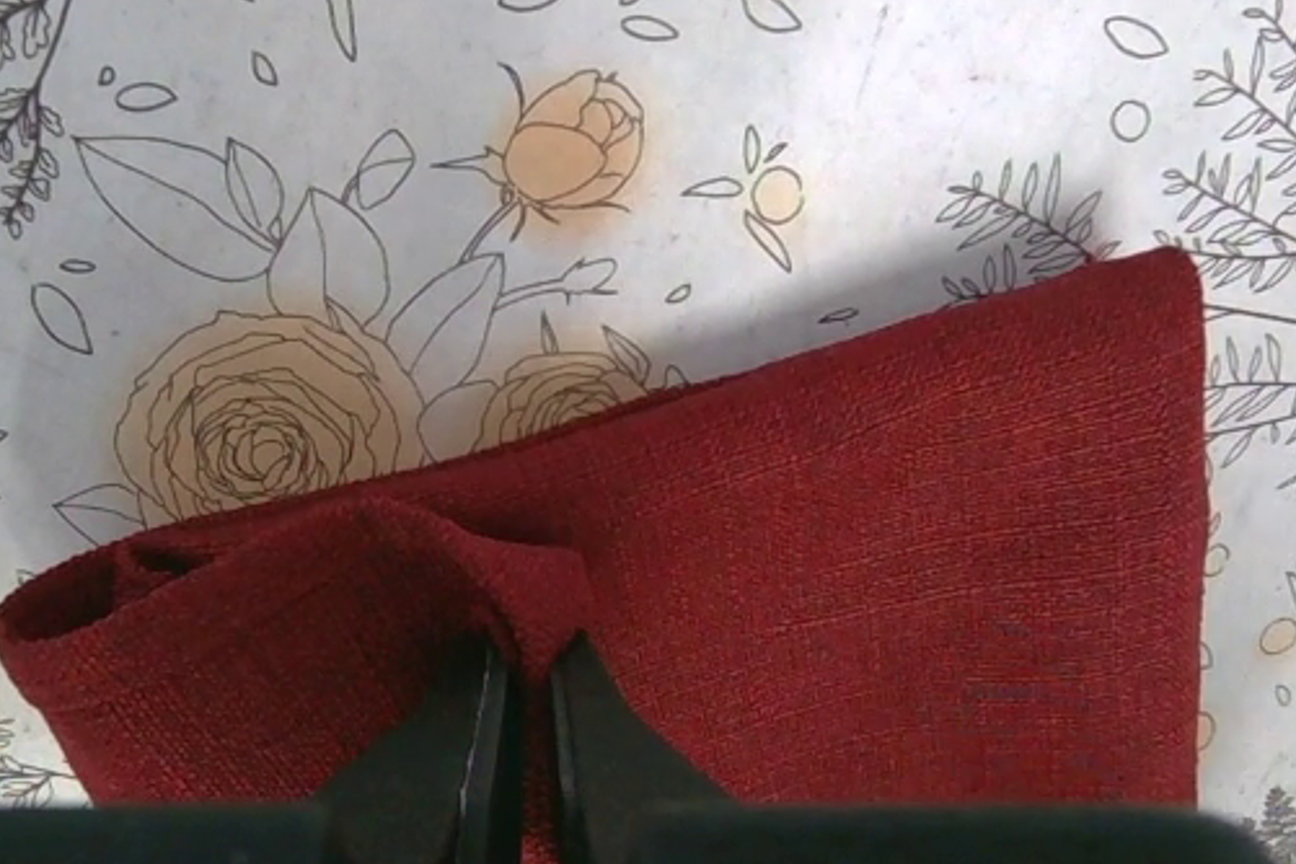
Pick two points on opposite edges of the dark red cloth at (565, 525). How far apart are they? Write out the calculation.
True size ≈ 14.7 cm
Edge pixels: (172, 525), (1204, 527)
Apparent size = √((1204 − 172)² + (527 − 525)²) = 1032 px
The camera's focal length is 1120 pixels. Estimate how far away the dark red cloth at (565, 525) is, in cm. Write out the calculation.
Distance = focal length × true size / apparent size = 1120 × 14.7 / 1032 = 16.0 cm
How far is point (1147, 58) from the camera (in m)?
0.16
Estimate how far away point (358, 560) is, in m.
0.13
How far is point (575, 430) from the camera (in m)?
0.15
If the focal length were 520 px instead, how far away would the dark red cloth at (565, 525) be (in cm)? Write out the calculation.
Distance = focal length × true size / apparent size = 520 × 14.7 / 1032 = 7.4 cm
